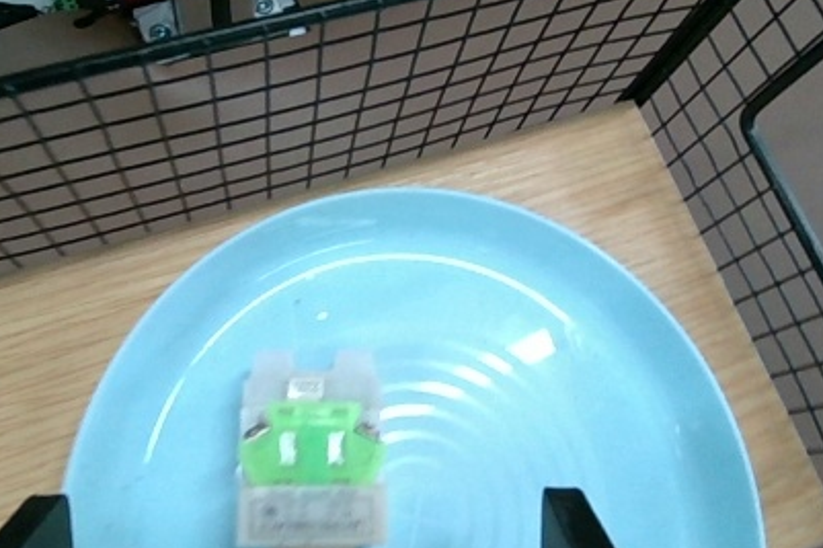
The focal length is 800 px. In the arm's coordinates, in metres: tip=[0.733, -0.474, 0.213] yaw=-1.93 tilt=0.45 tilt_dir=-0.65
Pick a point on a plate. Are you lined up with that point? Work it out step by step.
Plate: at (581, 405)
Where the gripper would land: (301, 506)
Offset right in the picture ≈ 0.082 m
Offset up in the picture ≈ 0.026 m
Picture right, in the arm's axes = (cos(yaw), sin(yaw)) = (cos(-1.93), sin(-1.93)) = (-0.352, -0.936)
Picture up, in the arm's axes = (-sin(yaw), cos(yaw)) = (0.936, -0.352)
Move = offset right × picture right + offset up × picture up = 0.082 × (-0.352, -0.936) + 0.026 × (0.936, -0.352) = (-0.005, -0.086) m
Goal = tip + move = (0.733, -0.474) + (-0.005, -0.086) = (0.728, -0.560) m
Length of the move = √((-0.005)² + (-0.086)²) = 0.086 m
Lined up (within 0.02 m)? 0.086 ≥ 0.02, so no
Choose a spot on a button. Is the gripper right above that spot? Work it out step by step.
Button: at (308, 468)
Where the gripper would land: (301, 506)
Offset right in the picture ≈ 0.002 m
Offset up in the picture ≈ 0.009 m
Picture right, in the arm's axes = (cos(yaw), sin(yaw)) = (cos(-1.93), sin(-1.93)) = (-0.352, -0.936)
Picture up, in the arm's axes = (-sin(yaw), cos(yaw)) = (0.936, -0.352)
Move = offset right × picture right + offset up × picture up = 0.002 × (-0.352, -0.936) + 0.009 × (0.936, -0.352) = (0.008, -0.005) m
Goal = tip + move = (0.733, -0.474) + (0.008, -0.005) = (0.741, -0.479) m
Length of the move = √(0.008² + (-0.005)²) = 0.009 m
Lined up (within 0.02 m)? 0.009 < 0.02, so yes
